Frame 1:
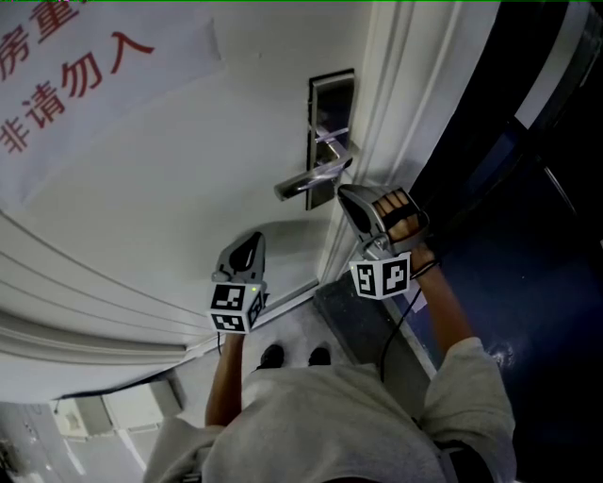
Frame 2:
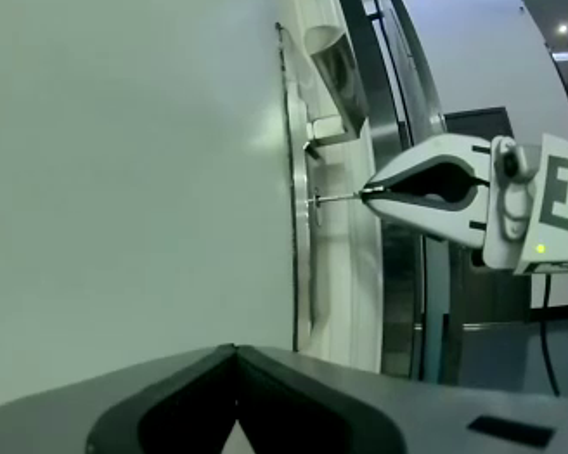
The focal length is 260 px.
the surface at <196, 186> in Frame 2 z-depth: 12.0 centimetres.
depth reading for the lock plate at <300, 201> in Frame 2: 22.7 centimetres.
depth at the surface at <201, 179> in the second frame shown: 12.4 centimetres.
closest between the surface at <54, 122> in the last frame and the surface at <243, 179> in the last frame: The surface at <54, 122> in the last frame.
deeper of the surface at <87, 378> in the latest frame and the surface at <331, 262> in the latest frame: The surface at <331, 262> in the latest frame.
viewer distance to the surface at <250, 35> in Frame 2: 18.4 centimetres.
